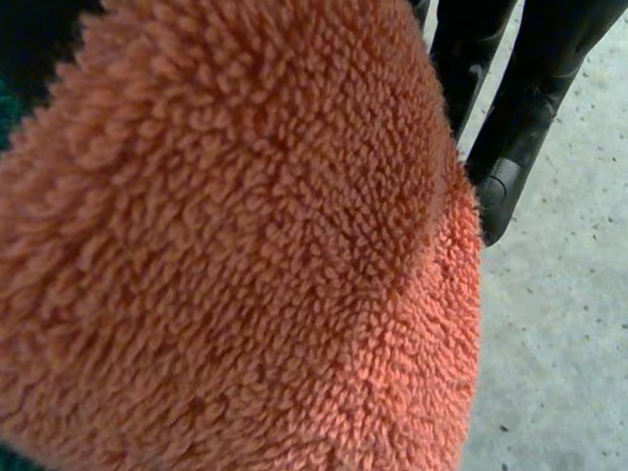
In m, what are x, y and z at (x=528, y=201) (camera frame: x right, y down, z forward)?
(0.201, -0.032, 0.452)

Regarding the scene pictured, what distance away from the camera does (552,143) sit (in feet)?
1.55

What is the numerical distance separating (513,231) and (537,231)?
0.072ft

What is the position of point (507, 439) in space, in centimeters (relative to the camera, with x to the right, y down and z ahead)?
(15.6, 16.4, 38.8)

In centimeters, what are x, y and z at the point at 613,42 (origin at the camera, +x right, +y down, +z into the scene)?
(31.7, -20.4, 50.7)

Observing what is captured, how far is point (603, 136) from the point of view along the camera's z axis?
47.2cm

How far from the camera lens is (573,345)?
409mm

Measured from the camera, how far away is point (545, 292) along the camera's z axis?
42.4 centimetres

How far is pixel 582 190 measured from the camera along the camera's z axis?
454 millimetres

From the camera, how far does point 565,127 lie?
0.48 metres

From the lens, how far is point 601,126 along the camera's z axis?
0.47m

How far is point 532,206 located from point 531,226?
2.0cm

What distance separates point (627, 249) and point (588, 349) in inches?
3.99

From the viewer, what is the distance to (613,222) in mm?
443

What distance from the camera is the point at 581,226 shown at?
44.3cm

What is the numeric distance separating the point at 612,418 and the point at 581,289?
0.350 ft
